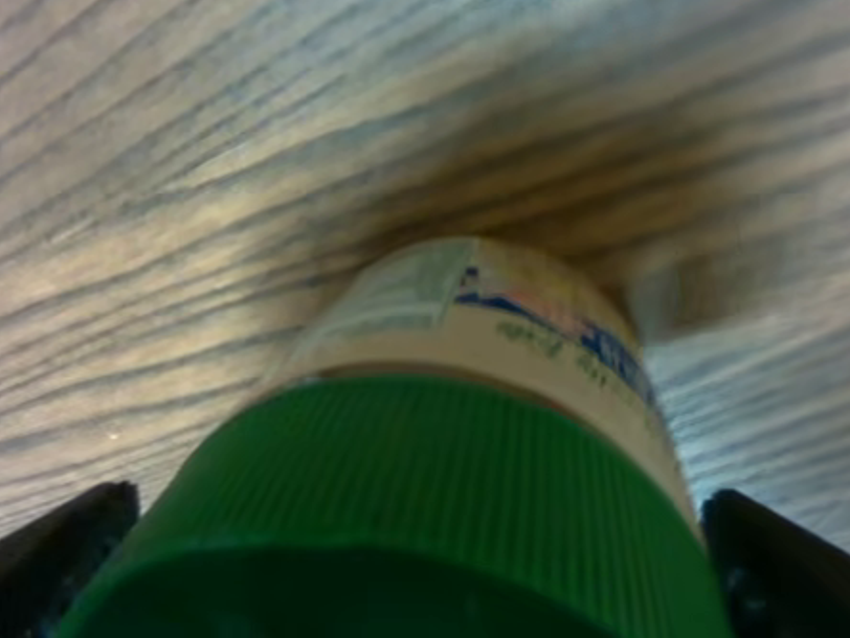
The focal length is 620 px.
depth at the green lid seen at (401,504) (mm): 54
wrist-cam gripper alignment to the green lid seen at (401,504) (mm; use signs: + is right and down): [-2, -32]
